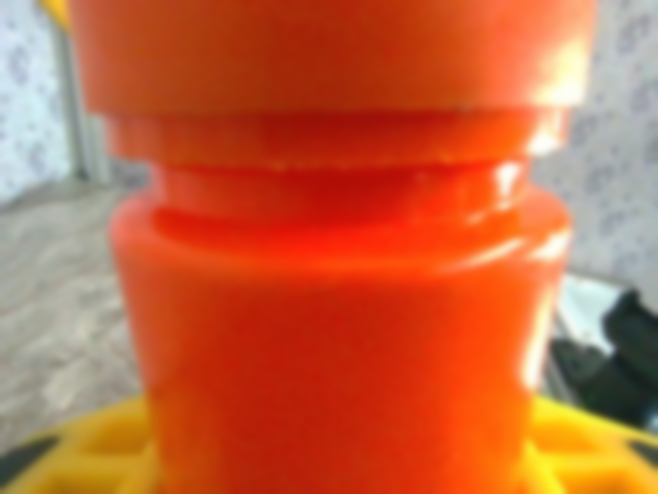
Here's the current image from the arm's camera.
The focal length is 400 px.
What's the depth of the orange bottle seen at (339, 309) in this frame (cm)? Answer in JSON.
{"estimate_cm": 4.5}
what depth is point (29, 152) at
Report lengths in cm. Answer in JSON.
{"estimate_cm": 58.0}
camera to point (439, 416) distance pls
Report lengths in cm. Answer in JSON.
{"estimate_cm": 5.0}
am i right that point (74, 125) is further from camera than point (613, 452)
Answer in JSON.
{"estimate": true}
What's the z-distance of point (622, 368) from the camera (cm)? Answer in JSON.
{"estimate_cm": 39.9}
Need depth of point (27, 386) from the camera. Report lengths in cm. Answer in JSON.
{"estimate_cm": 33.1}
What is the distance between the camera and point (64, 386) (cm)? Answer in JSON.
{"estimate_cm": 33.8}
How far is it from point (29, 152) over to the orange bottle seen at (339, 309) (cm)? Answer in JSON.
{"estimate_cm": 71.1}
